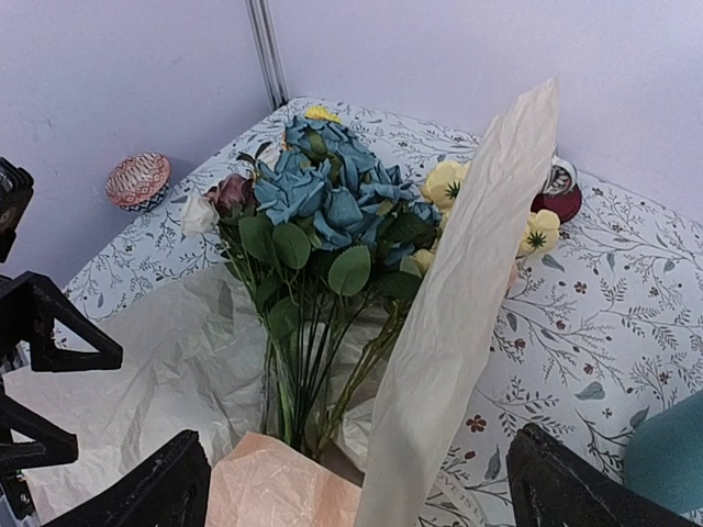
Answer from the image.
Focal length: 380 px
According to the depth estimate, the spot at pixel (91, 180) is 0.497 metres from the camera.
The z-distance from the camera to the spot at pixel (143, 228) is 0.515 metres.
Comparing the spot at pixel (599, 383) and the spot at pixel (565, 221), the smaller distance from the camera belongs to the spot at pixel (599, 383).
